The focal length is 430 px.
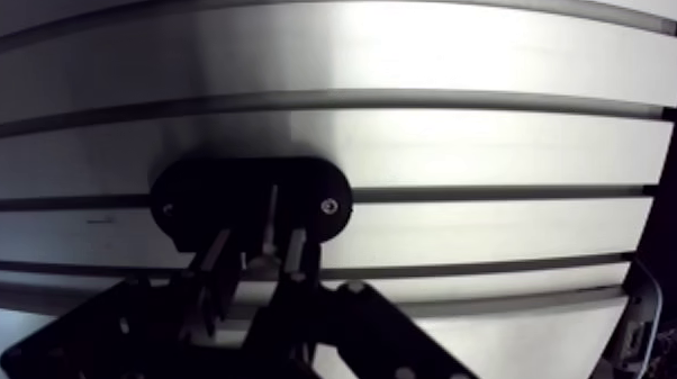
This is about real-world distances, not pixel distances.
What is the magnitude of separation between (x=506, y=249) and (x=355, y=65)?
0.134 m

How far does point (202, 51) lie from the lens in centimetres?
18.3

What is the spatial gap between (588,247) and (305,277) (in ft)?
0.634

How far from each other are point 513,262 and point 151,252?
8.51 inches

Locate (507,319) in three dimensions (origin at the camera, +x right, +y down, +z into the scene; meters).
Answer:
(0.105, 0.080, 0.244)

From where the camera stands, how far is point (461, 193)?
8.75 inches

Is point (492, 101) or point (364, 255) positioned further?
point (364, 255)

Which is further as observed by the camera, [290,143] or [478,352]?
[478,352]

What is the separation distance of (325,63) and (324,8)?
0.025 meters

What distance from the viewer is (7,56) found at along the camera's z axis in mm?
176

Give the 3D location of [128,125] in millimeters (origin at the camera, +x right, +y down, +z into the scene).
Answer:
(-106, -33, 198)

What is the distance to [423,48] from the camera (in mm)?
183

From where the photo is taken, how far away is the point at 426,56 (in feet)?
0.606

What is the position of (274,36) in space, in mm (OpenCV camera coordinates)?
(-28, -67, 180)

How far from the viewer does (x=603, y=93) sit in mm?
190

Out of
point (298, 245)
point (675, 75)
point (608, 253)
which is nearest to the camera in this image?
point (298, 245)

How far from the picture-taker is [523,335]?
0.822 feet

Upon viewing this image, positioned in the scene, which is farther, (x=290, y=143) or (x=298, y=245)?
(x=290, y=143)

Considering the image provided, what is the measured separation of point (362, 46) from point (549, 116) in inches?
3.94

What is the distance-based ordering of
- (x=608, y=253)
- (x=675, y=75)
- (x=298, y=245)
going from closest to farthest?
1. (x=298, y=245)
2. (x=675, y=75)
3. (x=608, y=253)

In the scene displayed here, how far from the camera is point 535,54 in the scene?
18.2cm

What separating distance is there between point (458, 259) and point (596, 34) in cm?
14.5

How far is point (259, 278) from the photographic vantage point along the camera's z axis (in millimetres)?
243
